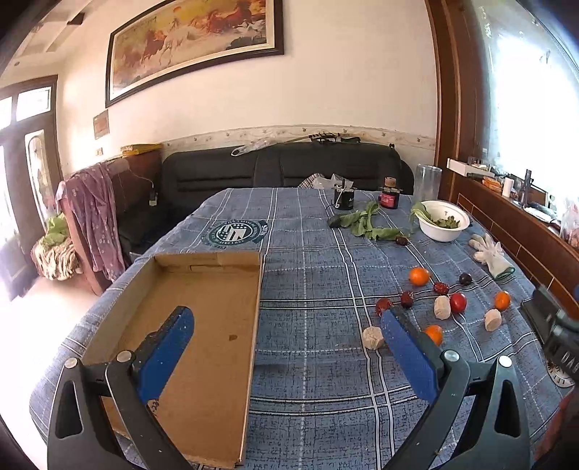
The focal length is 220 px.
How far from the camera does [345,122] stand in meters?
1.40

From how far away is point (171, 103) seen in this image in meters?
1.43

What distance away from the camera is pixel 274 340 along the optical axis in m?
0.25

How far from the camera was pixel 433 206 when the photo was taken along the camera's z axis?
0.49 meters

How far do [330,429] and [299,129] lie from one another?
1652 millimetres

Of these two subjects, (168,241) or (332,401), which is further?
(168,241)

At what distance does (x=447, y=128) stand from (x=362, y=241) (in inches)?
48.81

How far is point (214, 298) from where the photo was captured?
1.009 ft

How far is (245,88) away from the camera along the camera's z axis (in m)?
1.35

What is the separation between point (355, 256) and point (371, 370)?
0.23 metres

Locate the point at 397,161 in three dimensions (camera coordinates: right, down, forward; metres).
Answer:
(0.716, -0.535, 1.263)

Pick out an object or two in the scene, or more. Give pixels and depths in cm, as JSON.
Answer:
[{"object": "tabletop", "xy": [311, 260], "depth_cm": 39.5}, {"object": "shallow cardboard box", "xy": [203, 310], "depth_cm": 28.5}, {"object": "dark plum", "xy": [465, 278], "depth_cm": 30.2}, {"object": "round emblem", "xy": [235, 232], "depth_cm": 49.9}, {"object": "mandarin", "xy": [418, 276], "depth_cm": 31.3}, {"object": "pale beige chunk", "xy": [442, 307], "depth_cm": 24.8}]

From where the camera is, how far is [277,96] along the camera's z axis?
1367 mm

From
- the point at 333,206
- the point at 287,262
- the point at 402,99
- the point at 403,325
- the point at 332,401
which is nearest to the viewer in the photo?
the point at 403,325

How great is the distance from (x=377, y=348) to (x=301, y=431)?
13.1cm

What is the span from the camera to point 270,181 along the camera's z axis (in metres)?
1.38

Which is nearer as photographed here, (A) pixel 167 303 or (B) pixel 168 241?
(A) pixel 167 303

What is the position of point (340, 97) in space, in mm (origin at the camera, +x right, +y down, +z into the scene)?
(375, -1041, 1314)
